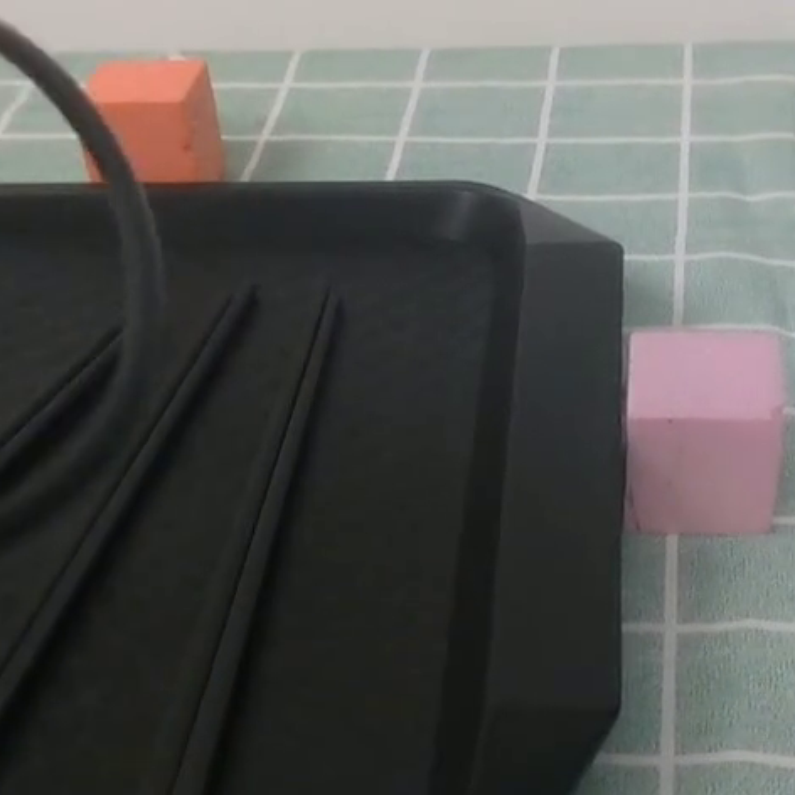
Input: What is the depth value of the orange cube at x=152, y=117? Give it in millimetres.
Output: ~482 mm
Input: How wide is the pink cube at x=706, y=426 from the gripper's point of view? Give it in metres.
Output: ~0.036 m
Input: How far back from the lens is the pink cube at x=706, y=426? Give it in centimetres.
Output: ~35.1 cm
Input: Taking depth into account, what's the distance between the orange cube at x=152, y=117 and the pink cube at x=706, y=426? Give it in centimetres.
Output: ~23.3 cm
